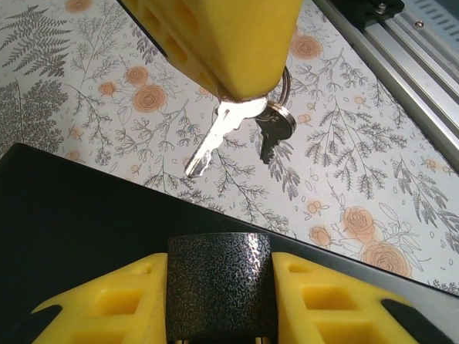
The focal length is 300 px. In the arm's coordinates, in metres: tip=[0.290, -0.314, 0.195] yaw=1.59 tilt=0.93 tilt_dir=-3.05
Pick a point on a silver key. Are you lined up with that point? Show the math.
Silver key: pixel (214, 139)
Going straight down, the gripper lands at: (220, 269)
Offset right in the image ≈ 0.002 m
Offset up in the image ≈ 0.031 m
Image right, in the arm's axes = (cos(yaw), sin(yaw)) = (cos(1.59), sin(1.59)) = (-0.019, 1.000)
Image up, in the arm's axes = (-sin(yaw), cos(yaw)) = (-1.000, -0.019)
Move = offset right × image right + offset up × image up = 0.002 × (-0.019, 1.000) + 0.031 × (-1.000, -0.019) = (-0.031, 0.001) m
Goal = tip + move = (0.290, -0.314) + (-0.031, 0.001) = (0.259, -0.313) m
Length of the move = √((-0.031)² + 0.001²) = 0.031 m
Lined up (within 0.02 m)? 0.031 ≥ 0.02, so no
